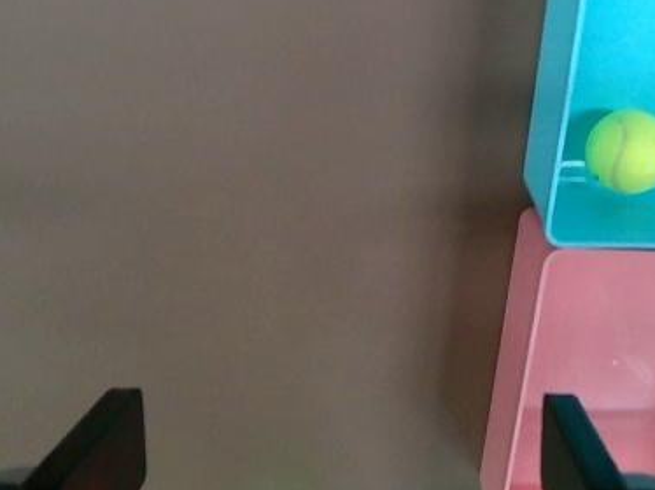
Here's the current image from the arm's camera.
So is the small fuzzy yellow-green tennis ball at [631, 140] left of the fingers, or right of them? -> right
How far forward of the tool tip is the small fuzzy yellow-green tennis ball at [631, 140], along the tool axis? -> 34.7 centimeters
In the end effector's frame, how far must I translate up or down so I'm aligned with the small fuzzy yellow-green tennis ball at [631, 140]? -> up: 3.5 centimeters
